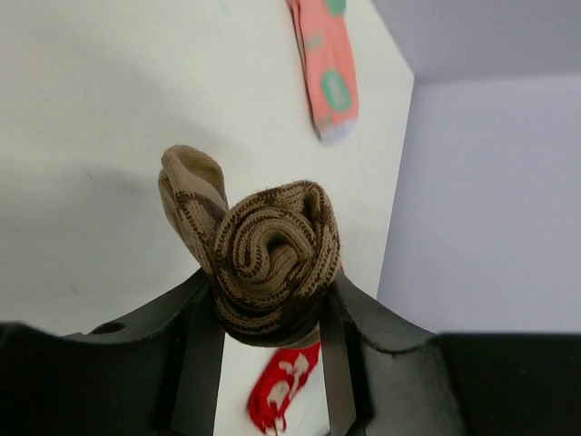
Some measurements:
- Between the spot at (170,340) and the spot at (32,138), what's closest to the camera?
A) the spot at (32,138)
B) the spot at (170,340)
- B)
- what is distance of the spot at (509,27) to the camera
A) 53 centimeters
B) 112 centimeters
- A)
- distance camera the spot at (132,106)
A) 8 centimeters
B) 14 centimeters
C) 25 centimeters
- C)
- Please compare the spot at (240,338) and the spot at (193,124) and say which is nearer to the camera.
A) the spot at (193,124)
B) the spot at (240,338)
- B)
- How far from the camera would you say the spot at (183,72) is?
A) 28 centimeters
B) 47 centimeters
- A)
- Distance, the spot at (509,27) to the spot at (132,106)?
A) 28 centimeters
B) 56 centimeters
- B)
